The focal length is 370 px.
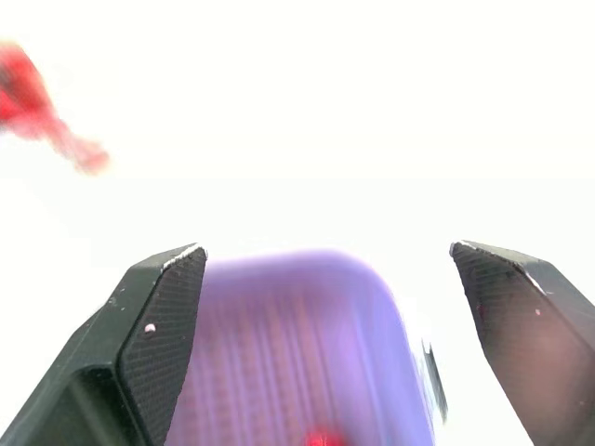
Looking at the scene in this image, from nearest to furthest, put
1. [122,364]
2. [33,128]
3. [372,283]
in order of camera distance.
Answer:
[122,364]
[372,283]
[33,128]

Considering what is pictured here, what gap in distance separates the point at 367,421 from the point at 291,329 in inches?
2.52

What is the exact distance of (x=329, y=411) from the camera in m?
0.206

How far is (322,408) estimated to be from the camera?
0.206 m

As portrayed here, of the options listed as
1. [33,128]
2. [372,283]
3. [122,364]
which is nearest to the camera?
[122,364]

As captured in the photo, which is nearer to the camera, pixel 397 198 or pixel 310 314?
pixel 310 314

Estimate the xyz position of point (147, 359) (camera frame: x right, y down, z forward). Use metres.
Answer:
(-0.026, 0.023, 0.062)

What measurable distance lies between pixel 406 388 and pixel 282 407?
75 millimetres

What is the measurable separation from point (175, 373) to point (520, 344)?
6.8 cm

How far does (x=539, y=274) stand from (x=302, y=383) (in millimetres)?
168

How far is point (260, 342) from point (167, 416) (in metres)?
0.145

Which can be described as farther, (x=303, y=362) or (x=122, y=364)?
(x=303, y=362)

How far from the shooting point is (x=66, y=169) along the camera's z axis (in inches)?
9.20

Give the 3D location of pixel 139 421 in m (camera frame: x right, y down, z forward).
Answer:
(-0.026, 0.033, 0.061)

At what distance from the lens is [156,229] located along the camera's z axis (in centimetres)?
23.3

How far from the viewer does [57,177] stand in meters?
0.231

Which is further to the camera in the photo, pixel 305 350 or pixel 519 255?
pixel 305 350

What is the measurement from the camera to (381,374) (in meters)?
0.188

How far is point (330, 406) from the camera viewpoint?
206 millimetres

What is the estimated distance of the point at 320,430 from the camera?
20.3 cm

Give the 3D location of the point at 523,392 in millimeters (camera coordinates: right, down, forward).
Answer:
(43, 32, 69)

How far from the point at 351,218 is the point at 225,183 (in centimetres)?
9.1

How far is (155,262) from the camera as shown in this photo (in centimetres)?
7.7
